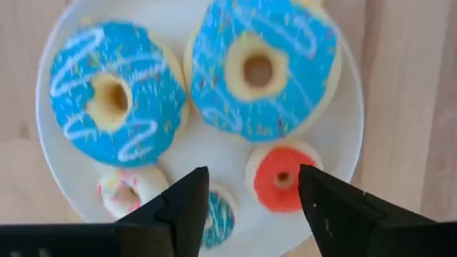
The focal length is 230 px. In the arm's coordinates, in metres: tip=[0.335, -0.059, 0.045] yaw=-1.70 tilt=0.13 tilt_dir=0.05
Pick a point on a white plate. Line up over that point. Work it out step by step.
White plate: pixel (213, 157)
Going straight down, the gripper lands at: (247, 144)
Gap right in the picture ~ -0.022 m
Gap up in the picture ~ -0.010 m
Picture right, in the arm's axes = (cos(yaw), sin(yaw)) = (cos(-1.70), sin(-1.70)) = (-0.129, -0.992)
Picture up, in the arm's axes = (-sin(yaw), cos(yaw)) = (0.992, -0.129)
Move = gap right * picture right + gap up * picture up = -0.022 * (-0.129, -0.992) + (-0.010) * (0.992, -0.129) = (-0.007, 0.023) m
Goal = tip + move = (0.335, -0.059) + (-0.007, 0.023) = (0.328, -0.036) m
Distance to move = sqrt((-0.007)**2 + 0.023**2) = 0.024 m
Lined up before moving (within 0.02 m)? 0.024 >= 0.02, so no
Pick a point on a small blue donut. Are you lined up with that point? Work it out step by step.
Small blue donut: pixel (219, 219)
Going straight down, the gripper lands at: (247, 144)
Gap right in the picture ~ -0.018 m
Gap up in the picture ~ -0.050 m
Picture right, in the arm's axes = (cos(yaw), sin(yaw)) = (cos(-1.70), sin(-1.70)) = (-0.129, -0.992)
Picture up, in the arm's axes = (-sin(yaw), cos(yaw)) = (0.992, -0.129)
Move = gap right * picture right + gap up * picture up = -0.018 * (-0.129, -0.992) + (-0.050) * (0.992, -0.129) = (-0.047, 0.024) m
Goal = tip + move = (0.335, -0.059) + (-0.047, 0.024) = (0.288, -0.035) m
Distance to move = sqrt((-0.047)**2 + 0.024**2) = 0.053 m
Lined up (within 0.02 m)? 0.053 >= 0.02, so no
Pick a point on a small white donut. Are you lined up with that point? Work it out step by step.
Small white donut: pixel (123, 194)
Going straight down, the gripper lands at: (247, 144)
Gap right in the picture ~ -0.079 m
Gap up in the picture ~ -0.029 m
Picture right, in the arm's axes = (cos(yaw), sin(yaw)) = (cos(-1.70), sin(-1.70)) = (-0.129, -0.992)
Picture up, in the arm's axes = (-sin(yaw), cos(yaw)) = (0.992, -0.129)
Move = gap right * picture right + gap up * picture up = -0.079 * (-0.129, -0.992) + (-0.029) * (0.992, -0.129) = (-0.019, 0.082) m
Goal = tip + move = (0.335, -0.059) + (-0.019, 0.082) = (0.316, 0.023) m
Distance to move = sqrt((-0.019)**2 + 0.082**2) = 0.084 m
Lined up (within 0.02 m)? 0.084 >= 0.02, so no
